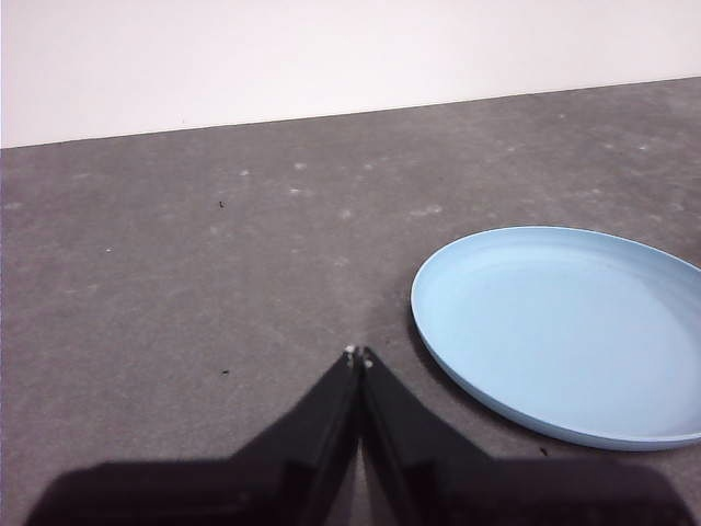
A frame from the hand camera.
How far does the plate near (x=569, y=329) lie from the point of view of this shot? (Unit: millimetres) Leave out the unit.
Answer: 325
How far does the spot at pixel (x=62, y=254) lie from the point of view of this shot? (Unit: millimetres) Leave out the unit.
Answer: 433
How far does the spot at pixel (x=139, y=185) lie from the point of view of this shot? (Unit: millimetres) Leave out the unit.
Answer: 561
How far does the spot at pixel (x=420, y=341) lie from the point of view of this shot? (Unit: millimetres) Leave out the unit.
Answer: 325
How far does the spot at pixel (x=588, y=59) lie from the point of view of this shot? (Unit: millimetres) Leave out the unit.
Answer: 842
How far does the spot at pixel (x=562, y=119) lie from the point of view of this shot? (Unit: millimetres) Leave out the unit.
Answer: 718
